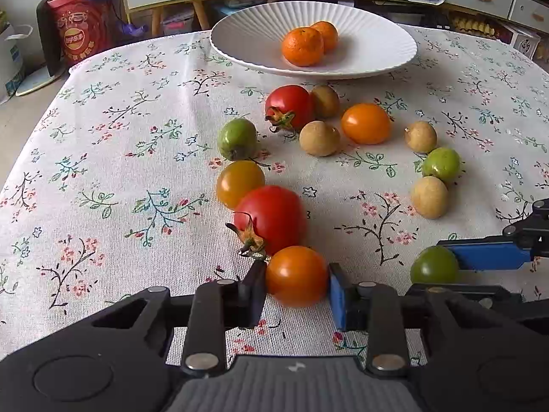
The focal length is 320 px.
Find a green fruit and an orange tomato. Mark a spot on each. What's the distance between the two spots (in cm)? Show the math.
Green fruit: pixel (238, 144), depth: about 21.0 cm
Orange tomato: pixel (365, 123), depth: about 22.5 cm
Offset across the image: about 9.2 cm
Depth offset = 22.5 - 21.0 = 1.5 cm
Straight-line distance = sqrt(offset across the image^2 + depth offset^2) = sqrt(9.2^2 + 1.5^2) = 9.3 cm
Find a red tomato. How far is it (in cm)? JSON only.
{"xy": [290, 109], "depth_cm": 22.8}
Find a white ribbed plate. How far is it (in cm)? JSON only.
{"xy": [372, 46], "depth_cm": 31.5}
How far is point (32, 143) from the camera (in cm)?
23.5
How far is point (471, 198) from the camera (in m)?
0.208
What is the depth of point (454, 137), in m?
0.253
